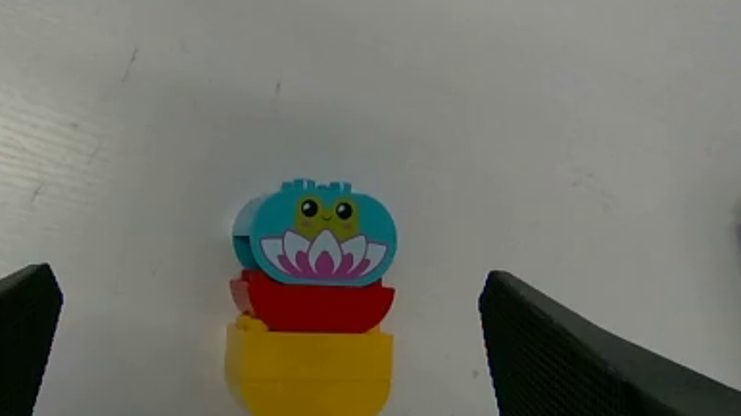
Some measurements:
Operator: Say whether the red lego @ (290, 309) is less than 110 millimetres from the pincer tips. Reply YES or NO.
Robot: NO
